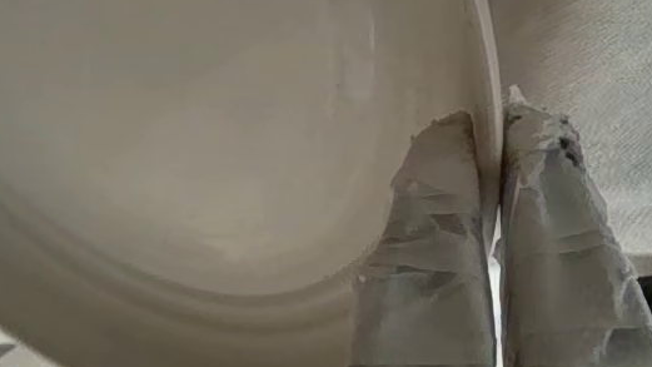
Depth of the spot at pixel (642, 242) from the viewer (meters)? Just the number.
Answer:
0.165
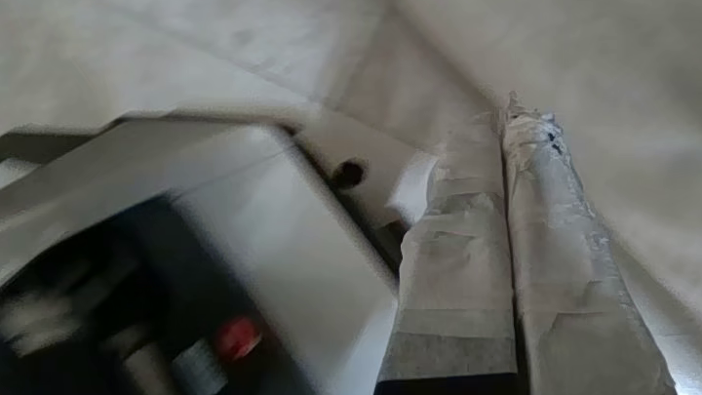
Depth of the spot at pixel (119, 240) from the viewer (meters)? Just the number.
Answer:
0.563
